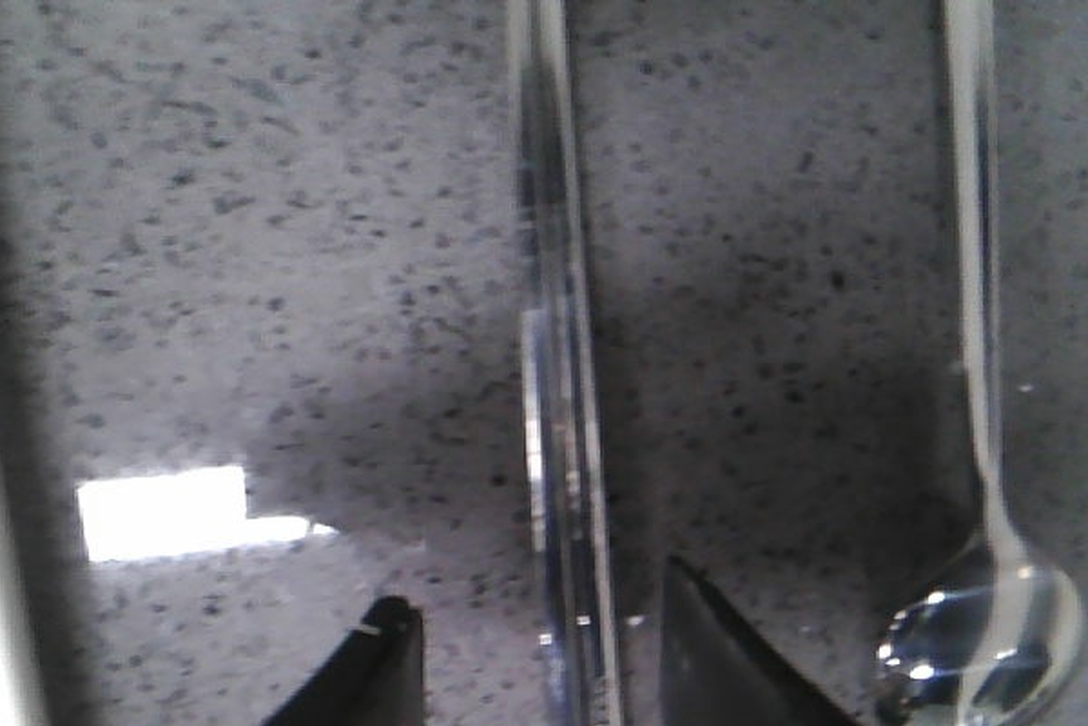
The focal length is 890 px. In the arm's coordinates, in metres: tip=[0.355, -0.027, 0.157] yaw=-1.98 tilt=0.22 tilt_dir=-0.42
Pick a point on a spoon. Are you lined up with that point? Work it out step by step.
Spoon: pixel (974, 657)
Going straight down, the gripper lands at: (551, 559)
Offset right in the image ≈ 0.076 m
Offset up in the image ≈ -0.020 m
Image right, in the arm's axes = (cos(yaw), sin(yaw)) = (cos(-1.98), sin(-1.98)) = (-0.398, -0.917)
Image up, in the arm's axes = (-sin(yaw), cos(yaw)) = (0.917, -0.398)
Move = offset right × image right + offset up × image up = 0.076 × (-0.398, -0.917) + (-0.020) × (0.917, -0.398) = (-0.049, -0.062) m
New position = tip + move = (0.355, -0.027) + (-0.049, -0.062) = (0.306, -0.089) m
Distance to move = √((-0.049)² + (-0.062)²) = 0.079 m
Lined up (within 0.02 m)? 0.079 ≥ 0.02, so no
